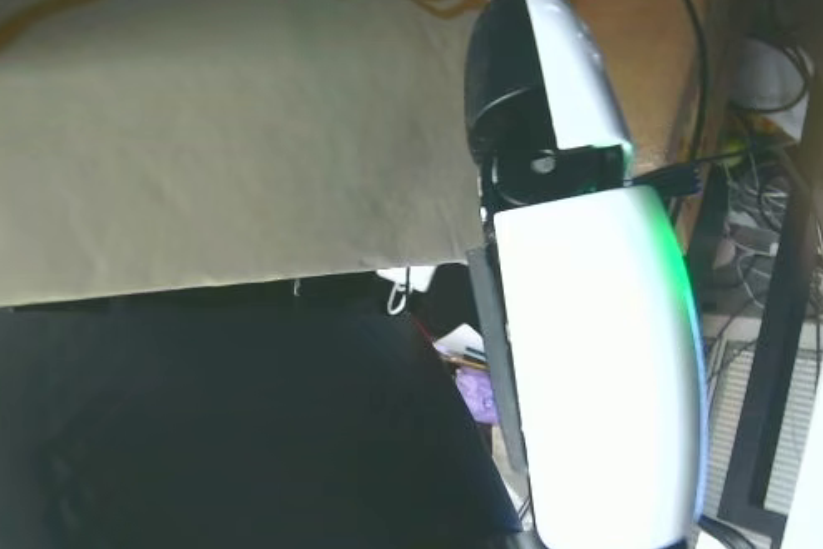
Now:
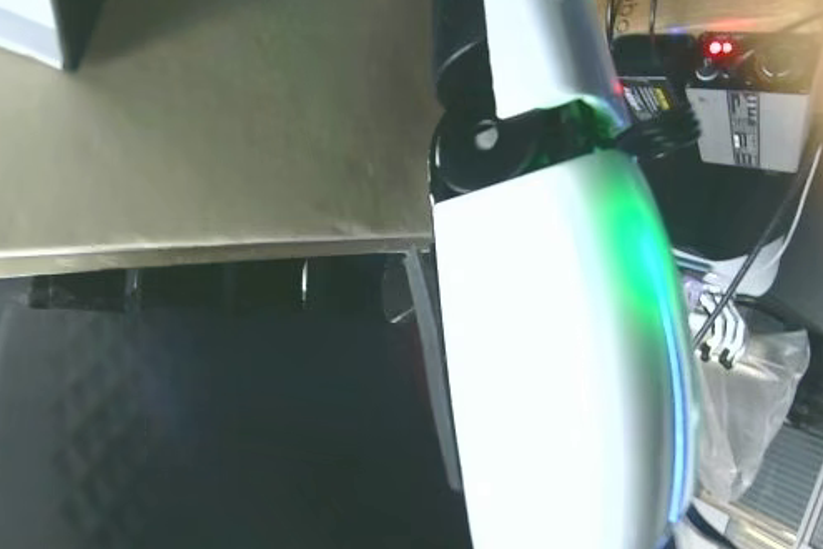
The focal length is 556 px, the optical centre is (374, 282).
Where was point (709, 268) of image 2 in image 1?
hidden
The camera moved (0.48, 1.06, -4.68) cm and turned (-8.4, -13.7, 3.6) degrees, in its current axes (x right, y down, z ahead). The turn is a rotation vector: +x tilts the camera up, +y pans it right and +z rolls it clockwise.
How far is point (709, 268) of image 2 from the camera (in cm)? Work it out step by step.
In image 1: hidden, so can't triangulate
Depth ≈ 71.9 cm
